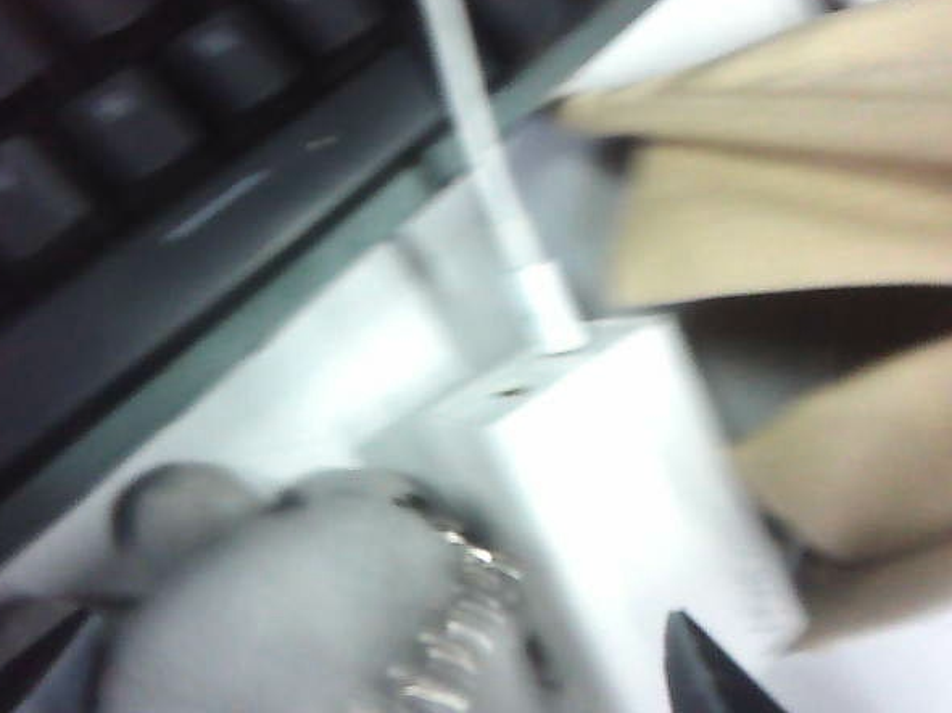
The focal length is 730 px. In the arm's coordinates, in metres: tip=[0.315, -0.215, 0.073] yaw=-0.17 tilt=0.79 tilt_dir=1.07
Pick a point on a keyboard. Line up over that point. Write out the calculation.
Keyboard: at (157, 116)
Spot straight below the gripper: (380, 621)
Offset right in the picture ≈ -0.034 m
Offset up in the picture ≈ 0.069 m
Picture right, in the arm's axes = (cos(yaw), sin(yaw)) = (cos(-0.17), sin(-0.17)) = (0.986, -0.169)
Picture up, in the arm's axes = (-sin(yaw), cos(yaw)) = (0.169, 0.986)
Move = offset right × picture right + offset up × picture up = -0.034 × (0.986, -0.169) + 0.069 × (0.169, 0.986) = (-0.022, 0.074) m
New position = tip + move = (0.315, -0.215) + (-0.022, 0.074) = (0.293, -0.141) m
Length of the move = √((-0.022)² + 0.074²) = 0.077 m
Already lined up (within 0.02 m)? 0.077 ≥ 0.02, so no
